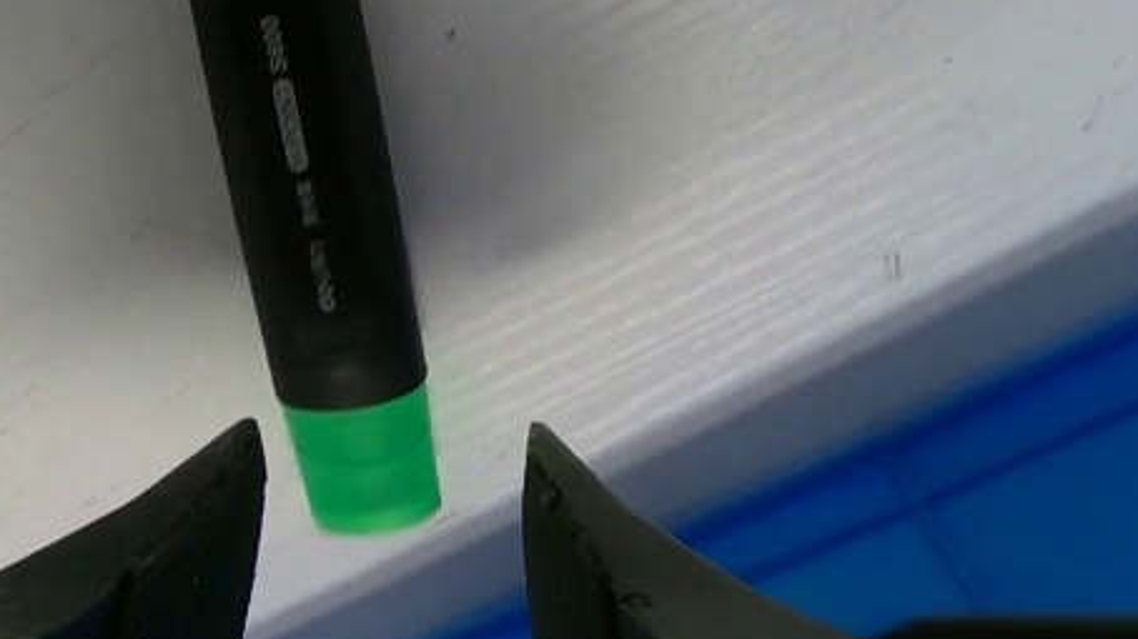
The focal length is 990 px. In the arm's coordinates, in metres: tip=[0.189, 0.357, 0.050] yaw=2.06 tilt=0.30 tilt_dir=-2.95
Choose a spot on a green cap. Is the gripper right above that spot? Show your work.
Green cap: at (359, 467)
Going straight down, the gripper lands at: (384, 356)
Gap right in the picture ≈ -0.005 m
Gap up in the picture ≈ -0.024 m
Picture right, in the arm's axes = (cos(yaw), sin(yaw)) = (cos(2.06), sin(2.06)) = (-0.470, 0.883)
Picture up, in the arm's axes = (-sin(yaw), cos(yaw)) = (-0.883, -0.470)
Move = gap right × picture right + gap up × picture up = -0.005 × (-0.470, 0.883) + (-0.024) × (-0.883, -0.470) = (0.024, 0.007) m
Goal = tip + move = (0.189, 0.357) + (0.024, 0.007) = (0.213, 0.364) m
Length of the move = √(0.024² + 0.007²) = 0.025 m
Lined up (within 0.02 m)? 0.025 ≥ 0.02, so no
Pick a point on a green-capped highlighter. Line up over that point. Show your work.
Green-capped highlighter: at (307, 216)
Going straight down, the gripper lands at: (384, 356)
Gap right in the picture ≈ -0.011 m
Gap up in the picture ≈ 0.025 m
Picture right, in the arm's axes = (cos(yaw), sin(yaw)) = (cos(2.06), sin(2.06)) = (-0.470, 0.883)
Picture up, in the arm's axes = (-sin(yaw), cos(yaw)) = (-0.883, -0.470)
Move = gap right × picture right + gap up × picture up = -0.011 × (-0.470, 0.883) + 0.025 × (-0.883, -0.470) = (-0.017, -0.021) m
Goal = tip + move = (0.189, 0.357) + (-0.017, -0.021) = (0.172, 0.336) m
Length of the move = √((-0.017)² + (-0.021)²) = 0.027 m
Lined up before moving (within 0.02 m)? 0.027 ≥ 0.02, so no
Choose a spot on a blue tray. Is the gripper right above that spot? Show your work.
Blue tray: at (1033, 542)
Going straight down, the gripper lands at: (384, 356)
Gap right in the picture ≈ 0.112 m
Gap up in the picture ≈ -0.029 m
Picture right, in the arm's axes = (cos(yaw), sin(yaw)) = (cos(2.06), sin(2.06)) = (-0.470, 0.883)
Picture up, in the arm's axes = (-sin(yaw), cos(yaw)) = (-0.883, -0.470)
Move = gap right × picture right + gap up × picture up = 0.112 × (-0.470, 0.883) + (-0.029) × (-0.883, -0.470) = (-0.027, 0.113) m
Goal = tip + move = (0.189, 0.357) + (-0.027, 0.113) = (0.162, 0.470) m
Length of the move = √((-0.027)² + 0.113²) = 0.116 m
Lined up (within 0.02 m)? 0.116 ≥ 0.02, so no
